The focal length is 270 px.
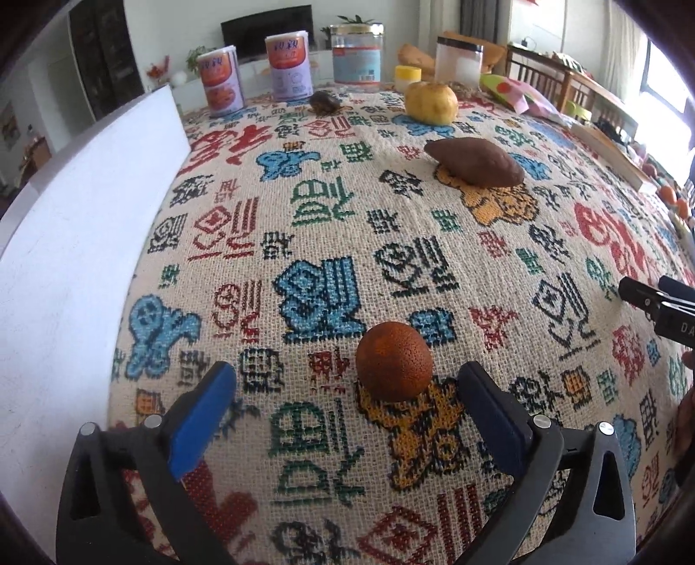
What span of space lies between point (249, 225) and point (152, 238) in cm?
9.1

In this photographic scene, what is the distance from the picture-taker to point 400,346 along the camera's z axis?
9.3 centimetres

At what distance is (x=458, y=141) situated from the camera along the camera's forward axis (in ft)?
0.583

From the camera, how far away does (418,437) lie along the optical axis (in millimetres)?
96

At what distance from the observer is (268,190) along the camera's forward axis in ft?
0.646

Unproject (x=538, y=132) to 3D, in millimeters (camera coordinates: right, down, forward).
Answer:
(310, -247, 289)

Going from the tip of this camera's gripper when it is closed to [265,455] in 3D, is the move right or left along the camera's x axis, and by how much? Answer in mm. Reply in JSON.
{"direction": "left", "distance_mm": 33}

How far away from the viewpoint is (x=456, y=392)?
106 mm

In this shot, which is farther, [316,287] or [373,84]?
[373,84]

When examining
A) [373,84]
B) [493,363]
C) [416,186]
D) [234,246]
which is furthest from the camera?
[373,84]

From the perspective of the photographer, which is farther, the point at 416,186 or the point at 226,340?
the point at 416,186

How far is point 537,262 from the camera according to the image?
14.5 cm

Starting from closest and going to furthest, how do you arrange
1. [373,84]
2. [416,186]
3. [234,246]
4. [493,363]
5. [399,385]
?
[399,385] → [493,363] → [234,246] → [416,186] → [373,84]

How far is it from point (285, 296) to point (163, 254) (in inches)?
4.24

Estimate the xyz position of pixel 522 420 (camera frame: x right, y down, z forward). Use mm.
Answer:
(57, 42, 63)

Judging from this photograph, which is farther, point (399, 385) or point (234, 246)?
point (234, 246)

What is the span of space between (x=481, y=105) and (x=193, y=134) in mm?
472

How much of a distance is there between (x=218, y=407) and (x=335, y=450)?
50 mm

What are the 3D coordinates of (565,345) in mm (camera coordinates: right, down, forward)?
(125, 33, 111)

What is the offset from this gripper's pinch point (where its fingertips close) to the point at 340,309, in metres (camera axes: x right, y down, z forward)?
(-0.001, -0.024, 0.003)

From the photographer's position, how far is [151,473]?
4.1 cm

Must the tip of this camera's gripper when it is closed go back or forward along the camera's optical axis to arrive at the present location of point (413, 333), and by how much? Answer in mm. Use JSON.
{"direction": "back", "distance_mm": 33}

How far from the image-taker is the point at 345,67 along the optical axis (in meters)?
0.321

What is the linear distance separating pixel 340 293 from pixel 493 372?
0.285 feet

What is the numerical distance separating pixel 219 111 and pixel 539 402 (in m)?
0.510

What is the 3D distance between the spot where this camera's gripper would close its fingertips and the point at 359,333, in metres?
0.016

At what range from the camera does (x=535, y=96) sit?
1.029 ft
